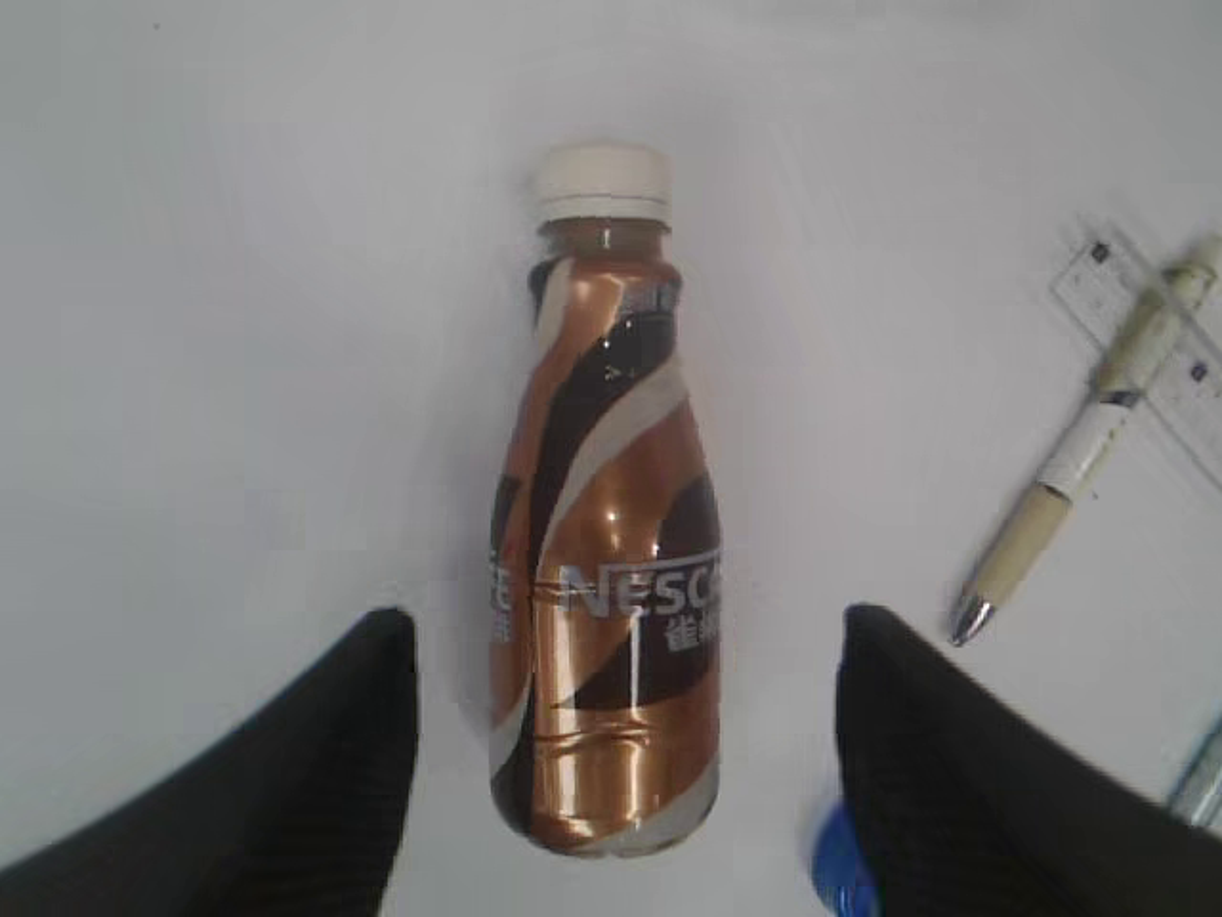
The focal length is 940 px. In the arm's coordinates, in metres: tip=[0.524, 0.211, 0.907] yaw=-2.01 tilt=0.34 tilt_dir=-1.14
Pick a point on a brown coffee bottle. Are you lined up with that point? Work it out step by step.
Brown coffee bottle: at (611, 574)
Spot straight below the gripper: (531, 523)
Gap right in the image ≈ 0.017 m
Gap up in the image ≈ -0.010 m
Image right, in the arm's axes = (cos(yaw), sin(yaw)) = (cos(-2.01), sin(-2.01)) = (-0.425, -0.905)
Image up, in the arm's axes = (-sin(yaw), cos(yaw)) = (0.905, -0.425)
Move = gap right × image right + gap up × image up = 0.017 × (-0.425, -0.905) + (-0.010) × (0.905, -0.425) = (-0.016, -0.011) m
Target = tip + move = (0.524, 0.211) + (-0.016, -0.011) = (0.508, 0.200) m
Distance to move = √((-0.016)² + (-0.011)²) = 0.019 m
Lined up (within 0.02 m)? 0.019 < 0.02, so yes
